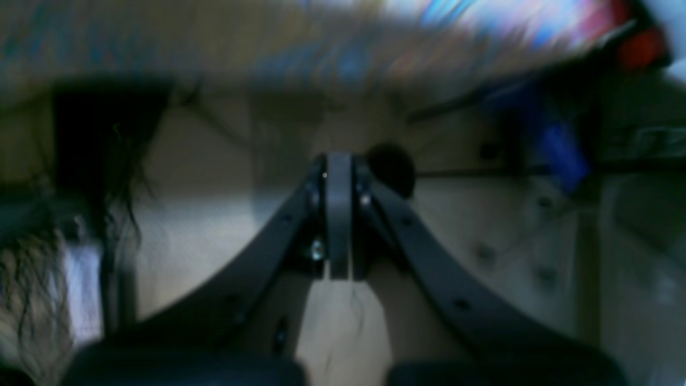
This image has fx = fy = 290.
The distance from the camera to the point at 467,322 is 53mm.
